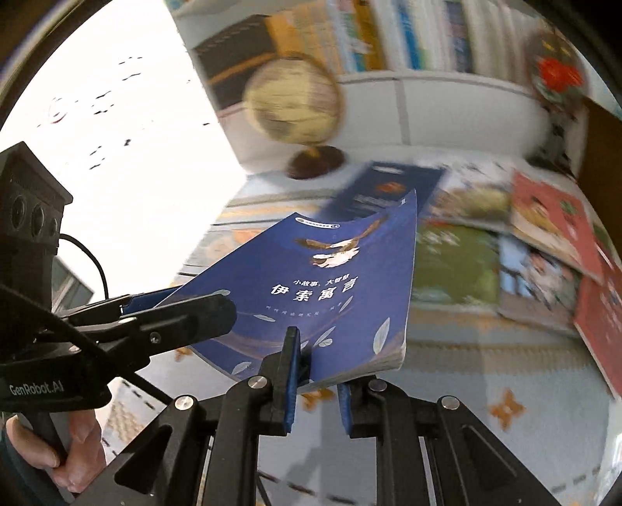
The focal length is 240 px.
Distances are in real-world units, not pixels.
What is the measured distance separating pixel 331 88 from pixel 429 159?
0.742 feet

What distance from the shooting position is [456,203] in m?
0.284

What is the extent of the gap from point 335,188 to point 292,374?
0.395 metres

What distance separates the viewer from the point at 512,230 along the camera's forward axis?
223 mm

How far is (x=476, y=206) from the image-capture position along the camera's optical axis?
10.41 inches

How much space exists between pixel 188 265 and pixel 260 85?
13.87 inches

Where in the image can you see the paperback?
(331, 296)

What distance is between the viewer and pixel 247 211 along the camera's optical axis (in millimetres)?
457

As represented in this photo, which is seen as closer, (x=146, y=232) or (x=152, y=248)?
(x=152, y=248)

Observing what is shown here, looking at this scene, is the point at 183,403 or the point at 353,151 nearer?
the point at 183,403

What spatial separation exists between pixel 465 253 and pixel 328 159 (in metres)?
0.352

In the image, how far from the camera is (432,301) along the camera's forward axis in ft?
0.753

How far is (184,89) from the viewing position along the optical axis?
130.1 centimetres

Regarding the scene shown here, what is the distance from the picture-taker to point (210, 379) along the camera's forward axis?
0.246 metres

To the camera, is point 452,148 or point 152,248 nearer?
point 452,148

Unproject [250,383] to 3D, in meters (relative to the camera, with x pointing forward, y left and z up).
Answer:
(0.071, 0.020, -0.035)

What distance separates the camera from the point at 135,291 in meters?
0.415

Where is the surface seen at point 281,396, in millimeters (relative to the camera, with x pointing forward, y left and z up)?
(68, 10, -37)
